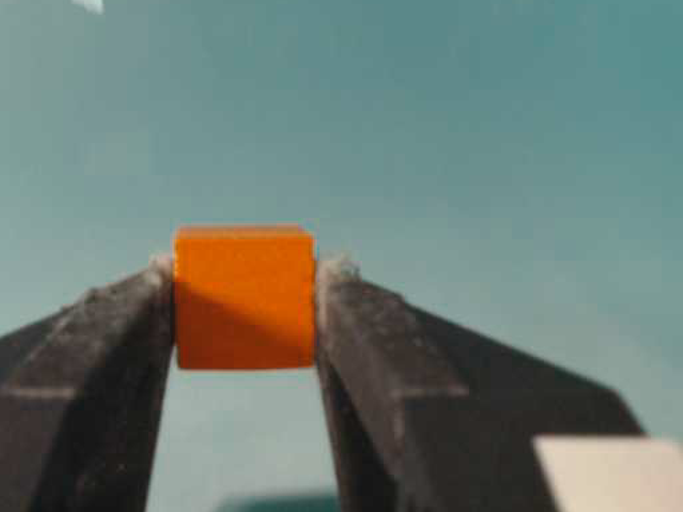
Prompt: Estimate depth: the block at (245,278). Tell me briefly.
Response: Somewhere near 5.5 inches.

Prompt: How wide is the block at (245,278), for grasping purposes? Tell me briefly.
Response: I'd say 0.9 inches.

